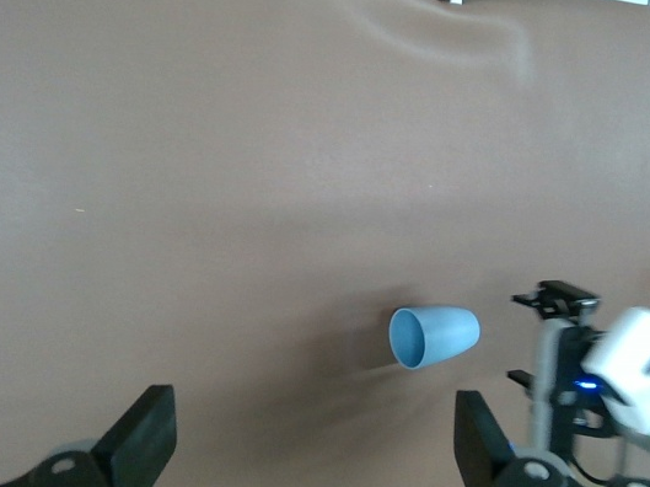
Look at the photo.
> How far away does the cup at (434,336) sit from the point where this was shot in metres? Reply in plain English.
It's 0.570 metres away.
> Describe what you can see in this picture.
A light blue cup lies on its side on a plain brownish surface, with dark gripper jaws at the bottom edge and part of a black and white robotic device with a blue light at the right.
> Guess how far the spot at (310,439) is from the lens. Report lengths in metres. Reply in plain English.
That's 0.608 metres.
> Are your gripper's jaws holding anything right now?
No, the jaws are open with nothing between them.
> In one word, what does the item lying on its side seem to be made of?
Plastic
